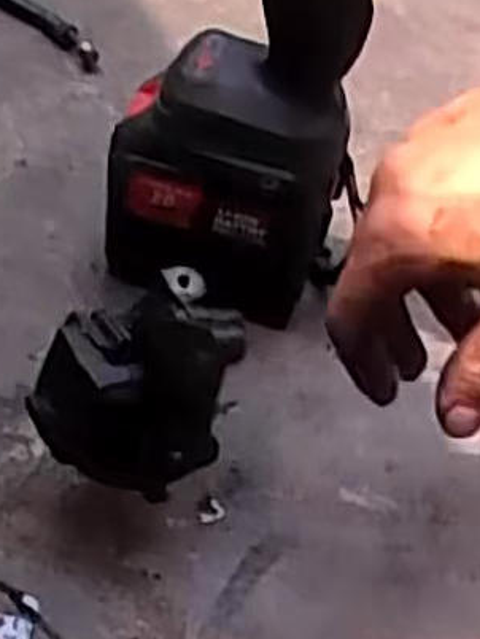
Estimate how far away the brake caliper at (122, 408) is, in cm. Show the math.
Edge pixels: (169, 291), (101, 485)
Real size ≈ 8.5 cm
Size in the image = √((169 − 101)² + (485 − 291)²) = 206 px
Focal length ≈ 1130 px
Distance = focal length × real size ÷ size in the image = 1130 × 8.5 ÷ 206 = 46.6 cm
